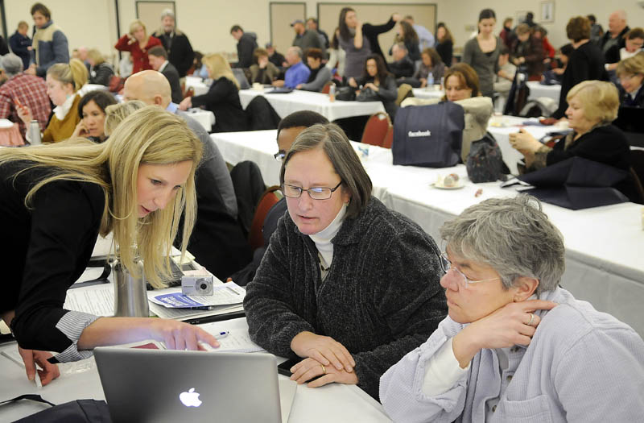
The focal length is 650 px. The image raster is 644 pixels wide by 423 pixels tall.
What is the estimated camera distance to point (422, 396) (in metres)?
1.30

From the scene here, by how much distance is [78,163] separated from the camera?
1495 mm

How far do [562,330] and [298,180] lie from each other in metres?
0.78

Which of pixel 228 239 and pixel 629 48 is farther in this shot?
pixel 629 48

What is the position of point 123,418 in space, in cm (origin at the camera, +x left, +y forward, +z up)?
(37, 122, -38)

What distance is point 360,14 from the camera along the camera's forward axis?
56.6 ft

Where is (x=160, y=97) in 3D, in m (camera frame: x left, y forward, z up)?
(0.98, 3.97, 0.69)

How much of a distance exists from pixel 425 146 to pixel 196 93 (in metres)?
6.15

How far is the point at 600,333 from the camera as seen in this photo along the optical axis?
1.11 meters

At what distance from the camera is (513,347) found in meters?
1.28

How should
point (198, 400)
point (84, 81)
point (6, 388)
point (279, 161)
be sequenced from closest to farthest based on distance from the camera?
point (198, 400)
point (6, 388)
point (279, 161)
point (84, 81)

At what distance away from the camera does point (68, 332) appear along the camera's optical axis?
1375mm

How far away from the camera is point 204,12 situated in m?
15.7

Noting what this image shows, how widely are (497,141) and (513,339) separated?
3.93 m

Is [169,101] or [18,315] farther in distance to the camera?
[169,101]

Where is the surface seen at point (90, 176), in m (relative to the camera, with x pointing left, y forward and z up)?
(0.52, 1.48, 0.08)

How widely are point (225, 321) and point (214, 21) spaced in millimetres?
15020

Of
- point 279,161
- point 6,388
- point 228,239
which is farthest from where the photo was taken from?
point 279,161

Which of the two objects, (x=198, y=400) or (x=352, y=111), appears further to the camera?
(x=352, y=111)

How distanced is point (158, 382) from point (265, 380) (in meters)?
0.19

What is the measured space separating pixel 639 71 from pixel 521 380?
15.8 feet

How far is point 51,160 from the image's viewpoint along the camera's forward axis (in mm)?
1479

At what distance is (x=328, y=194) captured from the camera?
167cm
